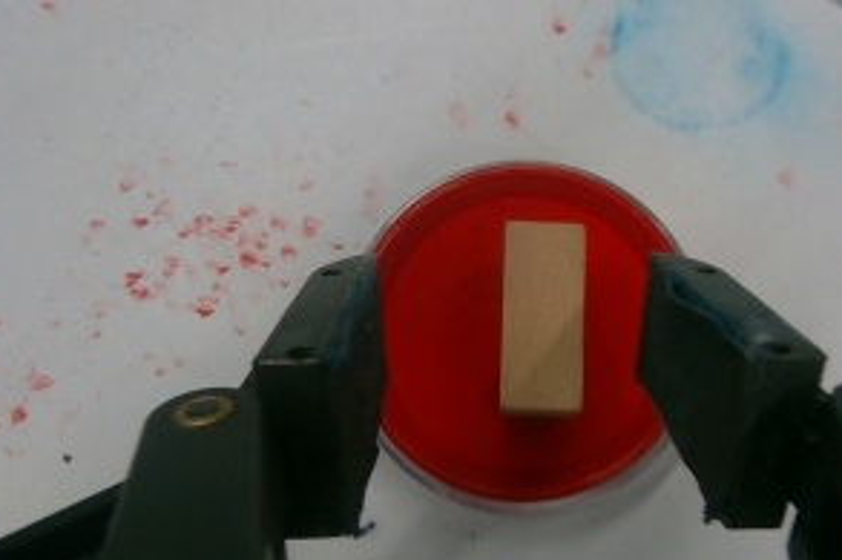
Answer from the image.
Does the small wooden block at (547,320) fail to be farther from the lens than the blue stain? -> yes
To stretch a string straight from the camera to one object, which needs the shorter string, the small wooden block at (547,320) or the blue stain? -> the small wooden block
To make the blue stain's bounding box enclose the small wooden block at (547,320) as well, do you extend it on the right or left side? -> left
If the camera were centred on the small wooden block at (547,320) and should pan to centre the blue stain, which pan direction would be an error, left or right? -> left
